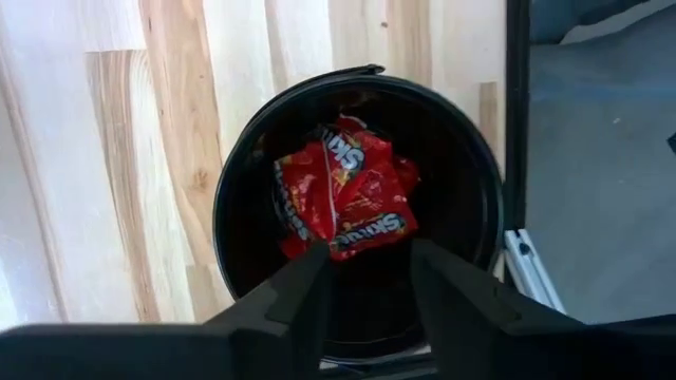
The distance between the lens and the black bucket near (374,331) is 19 cm.
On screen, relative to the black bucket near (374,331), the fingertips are higher.
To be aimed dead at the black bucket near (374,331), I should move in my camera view down.
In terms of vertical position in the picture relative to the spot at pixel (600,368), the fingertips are further up.
